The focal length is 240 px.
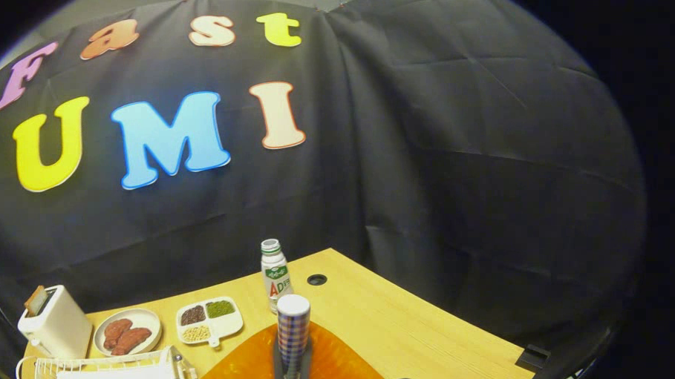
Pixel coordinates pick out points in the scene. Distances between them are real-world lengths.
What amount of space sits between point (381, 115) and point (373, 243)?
1.963 ft

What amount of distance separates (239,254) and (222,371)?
75.3cm

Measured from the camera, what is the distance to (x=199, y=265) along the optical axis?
64.9 cm

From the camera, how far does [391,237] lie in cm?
93.3

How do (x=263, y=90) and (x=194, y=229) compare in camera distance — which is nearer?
(x=194, y=229)

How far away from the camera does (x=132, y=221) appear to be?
1.681 feet

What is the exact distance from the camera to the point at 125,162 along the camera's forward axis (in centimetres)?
49.6

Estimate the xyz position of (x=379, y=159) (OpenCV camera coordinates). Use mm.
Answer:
(166, -135, 934)

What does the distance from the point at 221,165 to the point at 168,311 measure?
526 mm

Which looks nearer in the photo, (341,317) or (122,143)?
(341,317)

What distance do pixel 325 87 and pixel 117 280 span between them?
111.3 cm

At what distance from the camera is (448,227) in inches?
30.16

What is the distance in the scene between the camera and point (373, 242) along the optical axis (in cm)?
99.4

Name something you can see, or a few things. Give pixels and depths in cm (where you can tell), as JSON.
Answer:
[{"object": "small bottle", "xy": [275, 271], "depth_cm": 41.8}, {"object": "wooden table", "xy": [430, 345], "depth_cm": 33.4}, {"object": "orange translucent plate", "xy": [334, 362], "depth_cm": 8.2}, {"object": "white toaster", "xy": [56, 321]}, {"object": "spoon", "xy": [293, 330], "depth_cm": 8.2}]

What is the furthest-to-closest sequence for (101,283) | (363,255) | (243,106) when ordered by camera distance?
(363,255)
(243,106)
(101,283)

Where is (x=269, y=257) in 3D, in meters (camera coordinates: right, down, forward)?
(-0.126, 0.144, 0.421)

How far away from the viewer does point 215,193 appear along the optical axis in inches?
27.41

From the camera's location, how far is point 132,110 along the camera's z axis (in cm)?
49.7
